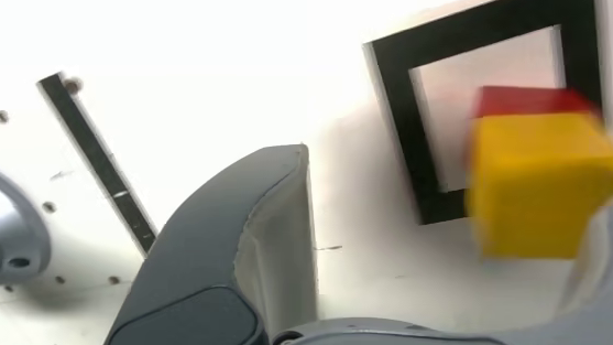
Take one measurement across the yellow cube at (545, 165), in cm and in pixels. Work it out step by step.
True span ≈ 5.2 cm
Endpoints: (544, 256), (547, 113)
Apparent span = √((547 - 544)² + (256 - 113)²) = 143 px
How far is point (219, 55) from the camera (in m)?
0.222
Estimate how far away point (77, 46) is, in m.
0.237
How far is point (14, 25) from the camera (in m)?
0.238
